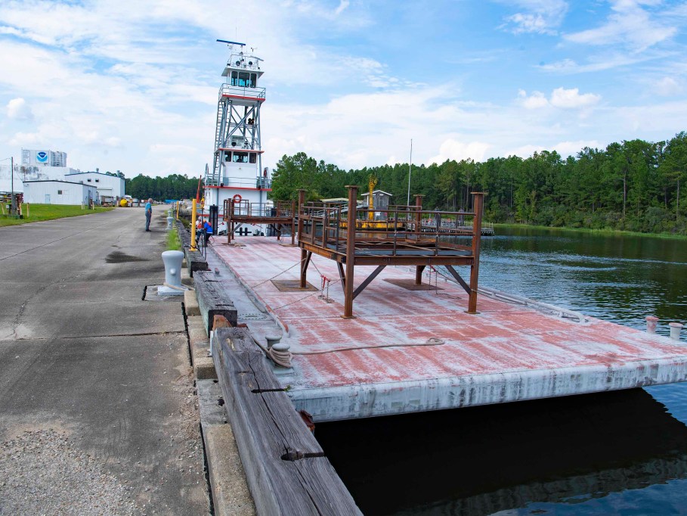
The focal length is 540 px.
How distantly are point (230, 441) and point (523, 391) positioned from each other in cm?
405

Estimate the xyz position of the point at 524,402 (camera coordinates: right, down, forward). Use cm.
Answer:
(281, 225, 830)

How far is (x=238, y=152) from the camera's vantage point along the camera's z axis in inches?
1435

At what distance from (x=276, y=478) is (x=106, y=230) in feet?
97.8

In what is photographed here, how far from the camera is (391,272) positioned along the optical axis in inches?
647

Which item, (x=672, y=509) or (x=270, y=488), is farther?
(x=672, y=509)

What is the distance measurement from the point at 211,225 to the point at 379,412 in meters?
24.4

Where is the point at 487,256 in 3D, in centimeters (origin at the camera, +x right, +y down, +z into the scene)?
(1063, -8, 3948)

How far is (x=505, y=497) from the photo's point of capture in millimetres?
6085

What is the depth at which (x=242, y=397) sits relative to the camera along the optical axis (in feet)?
13.3

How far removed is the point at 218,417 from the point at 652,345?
7.04m

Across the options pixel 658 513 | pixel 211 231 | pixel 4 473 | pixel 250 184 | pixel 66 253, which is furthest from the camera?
pixel 250 184

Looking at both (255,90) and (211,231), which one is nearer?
(211,231)

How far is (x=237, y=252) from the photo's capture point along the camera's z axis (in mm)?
21434

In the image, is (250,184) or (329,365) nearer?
(329,365)

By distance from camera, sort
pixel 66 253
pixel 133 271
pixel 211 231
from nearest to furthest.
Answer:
pixel 133 271 → pixel 66 253 → pixel 211 231

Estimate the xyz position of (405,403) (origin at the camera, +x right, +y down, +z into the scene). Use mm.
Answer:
(734, 1720, 6323)

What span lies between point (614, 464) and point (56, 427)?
651 centimetres

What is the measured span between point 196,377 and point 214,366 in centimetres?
39

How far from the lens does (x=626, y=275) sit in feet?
93.7

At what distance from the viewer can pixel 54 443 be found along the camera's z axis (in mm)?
4624

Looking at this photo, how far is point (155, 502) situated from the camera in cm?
388

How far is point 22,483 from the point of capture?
4.04 meters
